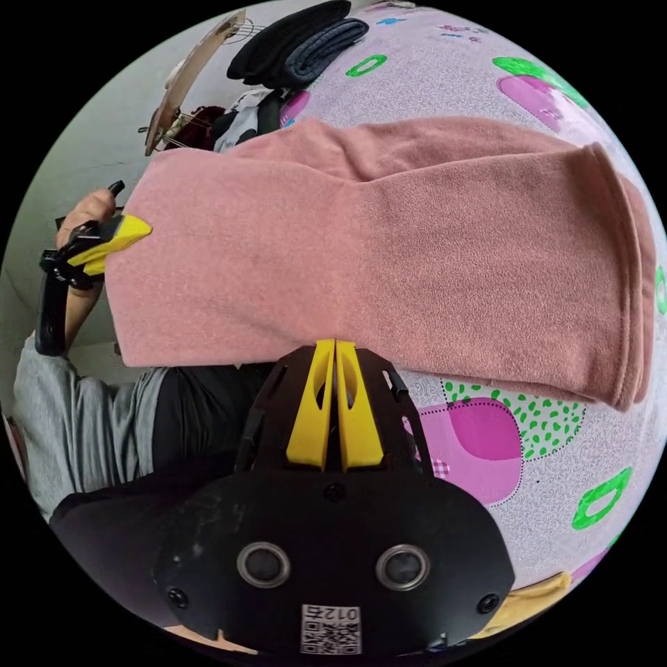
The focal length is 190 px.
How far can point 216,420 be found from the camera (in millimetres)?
295

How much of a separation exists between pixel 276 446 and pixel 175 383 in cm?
34.9

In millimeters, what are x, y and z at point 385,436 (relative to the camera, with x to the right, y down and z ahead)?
(19, 35, 65)

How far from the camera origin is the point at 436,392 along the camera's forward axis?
16.1 centimetres

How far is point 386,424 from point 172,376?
0.390 meters

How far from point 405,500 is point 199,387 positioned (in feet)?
1.220

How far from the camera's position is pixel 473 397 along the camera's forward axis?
0.139 m

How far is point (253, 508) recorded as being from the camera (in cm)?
3.8

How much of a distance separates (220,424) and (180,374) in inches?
4.69

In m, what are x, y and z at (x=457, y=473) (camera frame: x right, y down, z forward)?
(0.128, 0.136, 0.148)

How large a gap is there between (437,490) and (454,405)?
5.31 inches

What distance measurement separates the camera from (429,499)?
40 millimetres

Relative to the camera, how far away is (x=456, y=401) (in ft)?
0.489

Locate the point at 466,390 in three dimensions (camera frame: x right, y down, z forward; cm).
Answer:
(11.6, 4.3, 14.3)

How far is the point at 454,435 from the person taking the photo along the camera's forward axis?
0.151 metres

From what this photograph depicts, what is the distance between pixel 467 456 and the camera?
14.3 cm

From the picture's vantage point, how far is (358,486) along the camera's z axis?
45 millimetres
